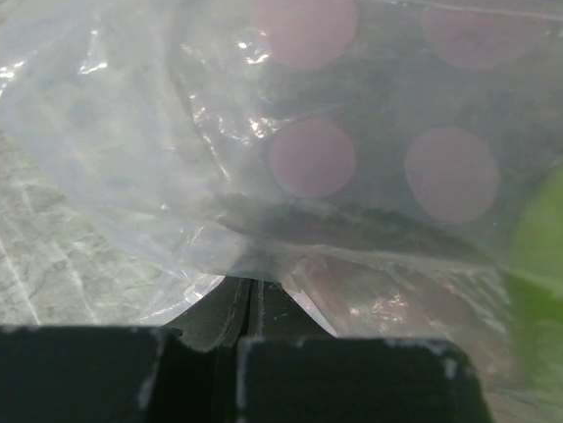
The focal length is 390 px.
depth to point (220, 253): 0.15 metres
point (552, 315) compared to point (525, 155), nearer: Point (525, 155)
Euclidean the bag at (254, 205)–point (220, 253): 0.03 metres
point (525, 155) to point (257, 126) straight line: 0.08 metres
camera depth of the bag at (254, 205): 0.13 metres
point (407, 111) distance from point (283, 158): 0.04 metres
